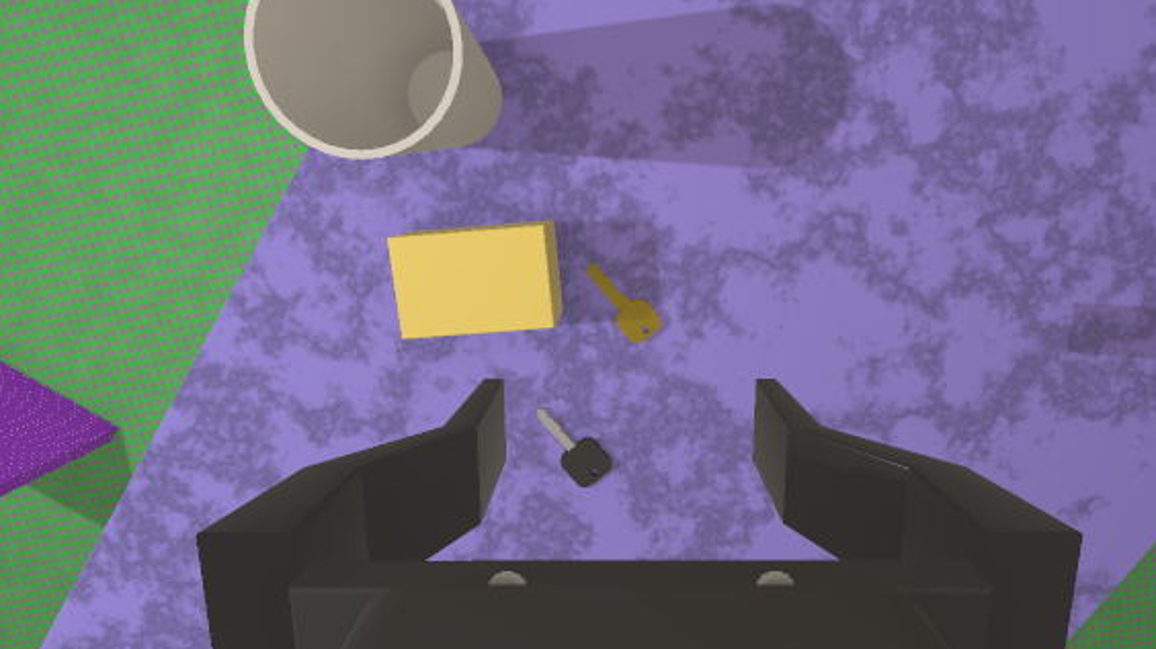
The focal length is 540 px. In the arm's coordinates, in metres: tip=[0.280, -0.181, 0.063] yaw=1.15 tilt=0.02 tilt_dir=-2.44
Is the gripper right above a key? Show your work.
Key: at (628, 310)
Where the gripper would land: (627, 294)
Gap right in the image: about 0.000 m
Gap up in the image: about -0.008 m
Image right, in the arm's axes = (cos(yaw), sin(yaw)) = (cos(1.15), sin(1.15)) = (0.408, 0.913)
Image up, in the arm's axes = (-sin(yaw), cos(yaw)) = (-0.913, 0.408)
Move = gap right * image right + gap up * image up = 0.000 * (0.408, 0.913) + (-0.008) * (-0.913, 0.408) = (0.007, -0.003) m
Target = tip + move = (0.280, -0.181) + (0.007, -0.003) = (0.287, -0.184) m
Length of the move = sqrt(0.007^2 + (-0.003)^2) = 0.008 m
Lined up (within 0.02 m)? 0.008 < 0.02, so yes
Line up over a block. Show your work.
Block: at (476, 279)
Where the gripper would land: (627, 294)
Gap right in the image: about -0.072 m
Gap up in the image: about 0.015 m
Image right, in the arm's axes = (cos(yaw), sin(yaw)) = (cos(1.15), sin(1.15)) = (0.408, 0.913)
Image up, in the arm's axes = (-sin(yaw), cos(yaw)) = (-0.913, 0.408)
Move = gap right * image right + gap up * image up = -0.072 * (0.408, 0.913) + 0.015 * (-0.913, 0.408) = (-0.043, -0.060) m
Target = tip + move = (0.280, -0.181) + (-0.043, -0.060) = (0.237, -0.241) m
Length of the move = sqrt((-0.043)^2 + (-0.060)^2) = 0.074 m
Already lined up (within 0.02 m)? 0.074 >= 0.02, so no
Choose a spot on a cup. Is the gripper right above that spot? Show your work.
Cup: at (365, 50)
Where the gripper would land: (627, 294)
Gap right in the image: about -0.114 m
Gap up in the image: about 0.117 m
Image right, in the arm's axes = (cos(yaw), sin(yaw)) = (cos(1.15), sin(1.15)) = (0.408, 0.913)
Image up, in the arm's axes = (-sin(yaw), cos(yaw)) = (-0.913, 0.408)
Move = gap right * image right + gap up * image up = -0.114 * (0.408, 0.913) + 0.117 * (-0.913, 0.408) = (-0.153, -0.056) m
Target = tip + move = (0.280, -0.181) + (-0.153, -0.056) = (0.127, -0.237) m
Length of the move = sqrt((-0.153)^2 + (-0.056)^2) = 0.163 m
Lined up (within 0.02 m)? 0.163 >= 0.02, so no
